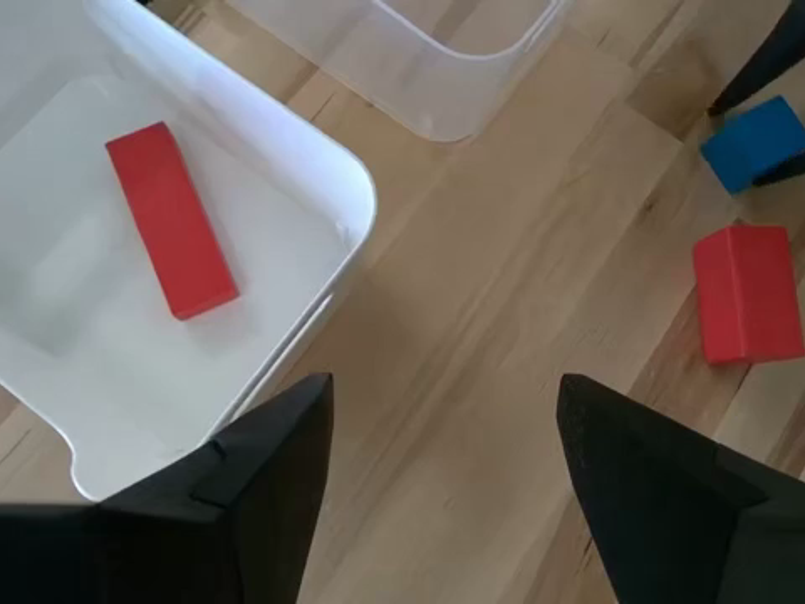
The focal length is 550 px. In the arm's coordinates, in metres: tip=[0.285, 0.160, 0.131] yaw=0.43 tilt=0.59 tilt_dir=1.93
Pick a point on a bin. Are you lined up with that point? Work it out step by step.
Bin: pixel (319, 185)
Going straight down, the gripper lands at: (416, 423)
Gap right in the image ≈ -0.043 m
Gap up in the image ≈ 0.097 m
Image right, in the arm's axes = (cos(yaw), sin(yaw)) = (cos(0.43), sin(0.43)) = (0.909, 0.417)
Image up, in the arm's axes = (-sin(yaw), cos(yaw)) = (-0.417, 0.909)
Move = gap right * image right + gap up * image up = -0.043 * (0.909, 0.417) + 0.097 * (-0.417, 0.909) = (-0.080, 0.070) m
Target = tip + move = (0.285, 0.160) + (-0.080, 0.070) = (0.205, 0.230) m
Distance to move = sqrt((-0.080)^2 + 0.070^2) = 0.106 m
Lined up (within 0.02 m)? 0.106 >= 0.02, so no
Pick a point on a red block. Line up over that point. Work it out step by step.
Red block: pixel (168, 218)
Going straight down, the gripper lands at: (416, 423)
Gap right in the image ≈ -0.114 m
Gap up in the image ≈ 0.091 m
Image right, in the arm's axes = (cos(yaw), sin(yaw)) = (cos(0.43), sin(0.43)) = (0.909, 0.417)
Image up, in the arm's axes = (-sin(yaw), cos(yaw)) = (-0.417, 0.909)
Move = gap right * image right + gap up * image up = -0.114 * (0.909, 0.417) + 0.091 * (-0.417, 0.909) = (-0.142, 0.035) m
Target = tip + move = (0.285, 0.160) + (-0.142, 0.035) = (0.143, 0.195) m
Distance to move = sqrt((-0.142)^2 + 0.035^2) = 0.146 m
Lined up to begin with (within 0.02 m)? 0.146 >= 0.02, so no
